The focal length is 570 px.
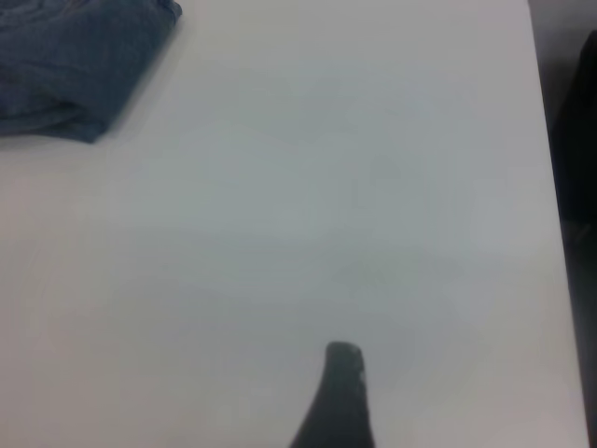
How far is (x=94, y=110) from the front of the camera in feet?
1.682

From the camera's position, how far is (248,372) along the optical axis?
0.402m

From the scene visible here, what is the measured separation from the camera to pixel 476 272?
450 millimetres

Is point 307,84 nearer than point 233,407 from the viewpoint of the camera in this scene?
No

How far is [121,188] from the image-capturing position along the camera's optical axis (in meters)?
0.489

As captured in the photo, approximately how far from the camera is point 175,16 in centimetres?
61.1

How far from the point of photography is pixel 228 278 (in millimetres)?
443

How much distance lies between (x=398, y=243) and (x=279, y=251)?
9.8 cm

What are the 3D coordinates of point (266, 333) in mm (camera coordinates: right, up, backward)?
(-20, -77, -418)

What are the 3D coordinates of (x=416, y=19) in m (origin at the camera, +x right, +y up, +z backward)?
(0.133, 0.227, -0.619)

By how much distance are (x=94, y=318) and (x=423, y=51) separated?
411mm

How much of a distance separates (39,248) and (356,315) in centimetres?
25.6

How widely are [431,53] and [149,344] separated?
402mm

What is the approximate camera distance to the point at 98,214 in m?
0.473

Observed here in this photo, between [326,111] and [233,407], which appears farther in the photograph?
[326,111]

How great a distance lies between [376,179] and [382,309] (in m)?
0.125

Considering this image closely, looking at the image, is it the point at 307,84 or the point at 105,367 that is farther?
the point at 307,84

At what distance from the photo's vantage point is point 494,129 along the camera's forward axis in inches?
20.99

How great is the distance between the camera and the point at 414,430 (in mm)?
382

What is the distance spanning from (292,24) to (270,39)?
33mm

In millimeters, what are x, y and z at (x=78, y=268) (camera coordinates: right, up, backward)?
(-167, -31, -446)
